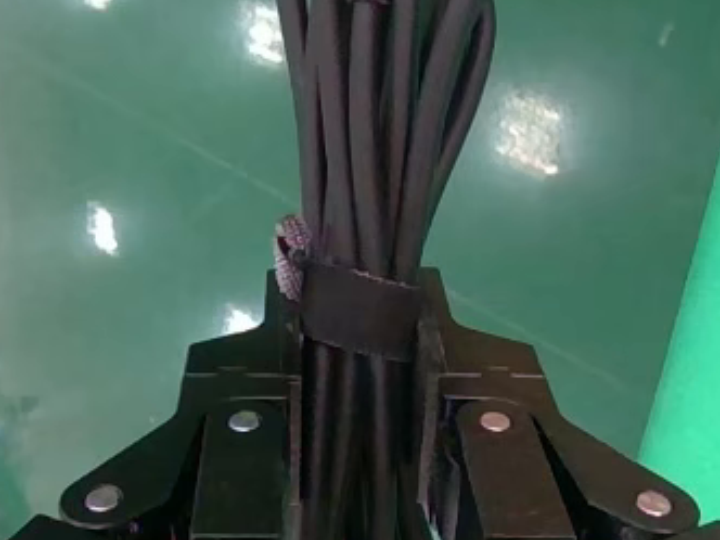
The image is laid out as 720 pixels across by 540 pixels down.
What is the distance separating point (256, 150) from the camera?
2.020 feet

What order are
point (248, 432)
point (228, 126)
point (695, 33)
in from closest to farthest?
point (248, 432)
point (695, 33)
point (228, 126)

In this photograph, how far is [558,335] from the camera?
466mm

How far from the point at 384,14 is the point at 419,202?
28 millimetres

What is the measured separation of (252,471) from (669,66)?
32.7cm

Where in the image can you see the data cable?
(367, 76)

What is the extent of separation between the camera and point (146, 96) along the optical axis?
2.317 feet

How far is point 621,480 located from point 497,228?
36.7 centimetres

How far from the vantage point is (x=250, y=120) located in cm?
61.3

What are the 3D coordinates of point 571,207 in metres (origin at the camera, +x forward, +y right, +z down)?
(0.442, 0.096, -0.029)

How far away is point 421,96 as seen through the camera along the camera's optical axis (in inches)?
5.51

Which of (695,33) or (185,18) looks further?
(185,18)

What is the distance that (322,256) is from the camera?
0.477ft

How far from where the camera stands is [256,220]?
63.7 cm

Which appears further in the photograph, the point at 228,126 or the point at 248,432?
the point at 228,126

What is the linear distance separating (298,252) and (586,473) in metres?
0.056

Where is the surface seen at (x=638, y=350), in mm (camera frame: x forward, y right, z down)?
(435, 125, 36)

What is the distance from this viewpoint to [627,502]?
0.366ft
